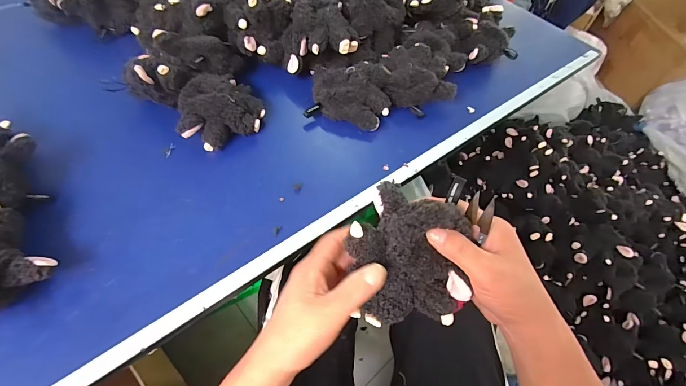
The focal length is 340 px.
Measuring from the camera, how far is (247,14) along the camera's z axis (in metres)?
0.518

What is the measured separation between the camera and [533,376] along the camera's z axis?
11.18 inches

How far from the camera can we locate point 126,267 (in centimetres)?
38.3

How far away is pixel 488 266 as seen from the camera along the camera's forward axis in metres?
0.270

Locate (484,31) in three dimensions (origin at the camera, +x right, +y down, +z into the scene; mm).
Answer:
(253, -288, 599)

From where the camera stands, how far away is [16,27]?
621 millimetres

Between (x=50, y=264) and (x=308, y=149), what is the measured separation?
1.066 ft

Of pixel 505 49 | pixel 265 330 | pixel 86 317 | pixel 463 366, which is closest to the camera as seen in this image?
pixel 265 330

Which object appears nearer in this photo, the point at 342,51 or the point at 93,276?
the point at 93,276

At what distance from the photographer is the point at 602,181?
0.969 m

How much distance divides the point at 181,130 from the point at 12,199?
0.196m

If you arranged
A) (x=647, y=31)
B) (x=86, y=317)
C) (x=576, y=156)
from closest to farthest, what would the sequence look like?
(x=86, y=317) < (x=576, y=156) < (x=647, y=31)

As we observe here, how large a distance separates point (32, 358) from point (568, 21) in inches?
57.44

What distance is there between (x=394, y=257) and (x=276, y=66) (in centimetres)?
42.6

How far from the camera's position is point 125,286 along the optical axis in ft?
1.212

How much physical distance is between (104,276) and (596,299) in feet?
3.373

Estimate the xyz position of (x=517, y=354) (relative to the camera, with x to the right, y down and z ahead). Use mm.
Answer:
(152, 141, 293)

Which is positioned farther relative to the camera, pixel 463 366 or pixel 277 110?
pixel 277 110

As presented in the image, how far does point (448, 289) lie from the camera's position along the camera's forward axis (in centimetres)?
29.9

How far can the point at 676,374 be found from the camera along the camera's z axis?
0.759m

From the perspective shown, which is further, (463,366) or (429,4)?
(429,4)

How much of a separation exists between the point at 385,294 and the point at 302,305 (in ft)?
0.233

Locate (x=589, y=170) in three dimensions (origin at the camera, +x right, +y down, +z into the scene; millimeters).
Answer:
(726, -67, 991)
